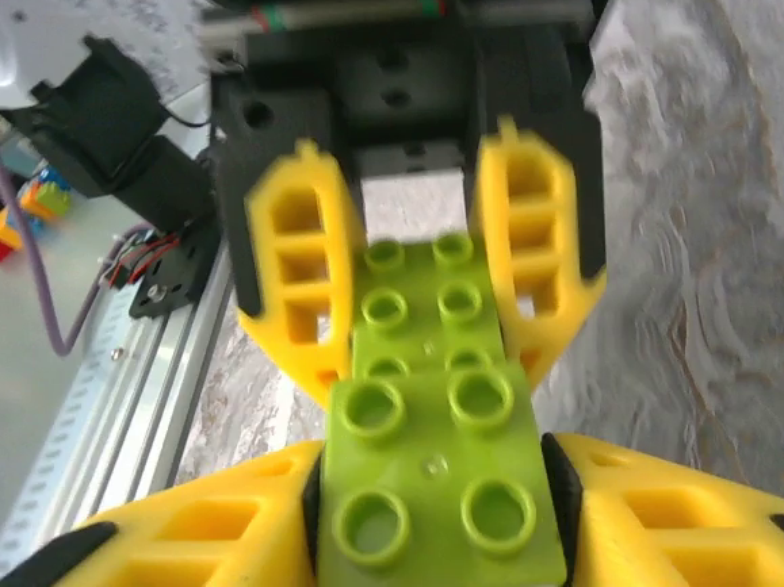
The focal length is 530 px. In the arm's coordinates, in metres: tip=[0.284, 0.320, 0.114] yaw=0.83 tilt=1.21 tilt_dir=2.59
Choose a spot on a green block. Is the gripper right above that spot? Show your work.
Green block: at (438, 495)
Spot straight below the gripper: (441, 462)
Offset right in the picture ≈ 0.005 m
Offset up in the picture ≈ -0.009 m
Picture right, in the arm's axes = (cos(yaw), sin(yaw)) = (cos(0.83), sin(0.83)) = (0.675, 0.738)
Picture up, in the arm's axes = (-sin(yaw), cos(yaw)) = (-0.738, 0.675)
Move = offset right × picture right + offset up × picture up = 0.005 × (0.675, 0.738) + (-0.009) × (-0.738, 0.675) = (0.010, -0.002) m
New position = tip + move = (0.284, 0.320) + (0.010, -0.002) = (0.294, 0.318) m
Length of the move = √(0.010² + (-0.002)²) = 0.010 m
Lined up (within 0.02 m)? 0.010 < 0.02, so yes
